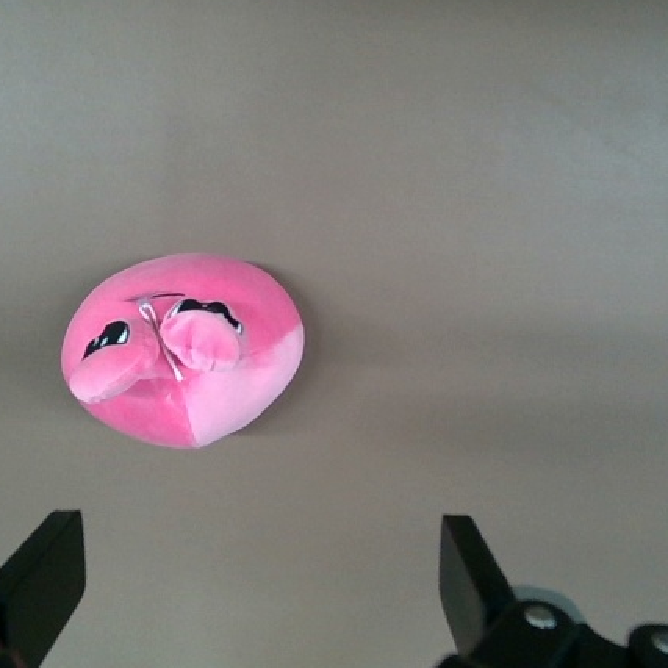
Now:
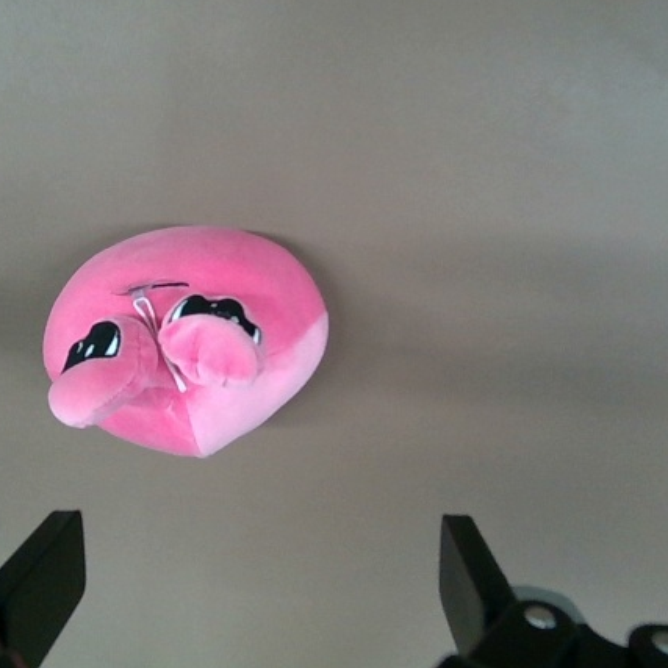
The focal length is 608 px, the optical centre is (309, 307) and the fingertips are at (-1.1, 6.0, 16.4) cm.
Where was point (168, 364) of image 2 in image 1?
[167, 356]
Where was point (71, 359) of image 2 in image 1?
[88, 351]
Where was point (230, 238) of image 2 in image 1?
[219, 260]
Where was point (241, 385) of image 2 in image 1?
[227, 368]
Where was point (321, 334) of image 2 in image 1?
[298, 341]
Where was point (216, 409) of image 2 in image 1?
[208, 397]
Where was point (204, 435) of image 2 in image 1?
[198, 423]
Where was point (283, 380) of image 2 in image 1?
[266, 378]
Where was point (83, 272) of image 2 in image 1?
[97, 291]
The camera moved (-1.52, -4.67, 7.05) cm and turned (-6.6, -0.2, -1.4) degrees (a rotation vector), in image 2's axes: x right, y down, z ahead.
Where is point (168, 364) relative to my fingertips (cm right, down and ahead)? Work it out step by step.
Same point in image 1: (167, 356)
Lens distortion: small
Without the rotation = (167, 356) rotated by (6.6, 0.2, 1.4) degrees = (169, 282)
Shift in y = 282 - 364 = -82 px
Pixels from centre = 282 - 307 = -25 px
Depth = (focal length * move down - pixels from centre * move ahead) / shift = (608 * (-4.67) - (-25) * 7.05) / (-82) = (-2839.36 - (-176.25)) / (-82) = -2663.11 / (-82) = 32.5 cm
Right of the camera = (x - centre x) * depth / focal length = (168 - 309) * 32.5 / 608 = -7.5 cm
Down from the camera = (y - centre y) * depth / focal length = (364 - 307) * 32.5 / 608 = 3.0 cm
Offset = (right, down, depth) - fingertips = (-7.5, 3.0, 32.5) - (-1.1, 6.0, 16.4) = (-6.4, -3.0, 16.1) cm
Would the fingertips close on that exact spot? no
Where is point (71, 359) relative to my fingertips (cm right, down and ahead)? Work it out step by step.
Same point in image 1: (88, 351)
Lens distortion: small
Without the rotation = (88, 351) rotated by (6.6, 0.2, 1.4) degrees = (91, 275)
Shift in y = 275 - 359 = -84 px
Pixels from centre = 275 - 307 = -32 px
Depth = (focal length * move down - pixels from centre * move ahead) / shift = (608 * (-4.67) - (-32) * 7.05) / (-84) = (-2839.36 - (-225.6)) / (-84) = -2613.76 / (-84) = 31.1 cm
Right of the camera = (x - centre x) * depth / focal length = (71 - 309) * 31.1 / 608 = -12.2 cm
Down from the camera = (y - centre y) * depth / focal length = (359 - 307) * 31.1 / 608 = 2.7 cm
Offset = (right, down, depth) - fingertips = (-12.2, 2.7, 31.1) - (-1.1, 6.0, 16.4) = (-11.1, -3.3, 14.7) cm
Would the fingertips close on that exact spot? no
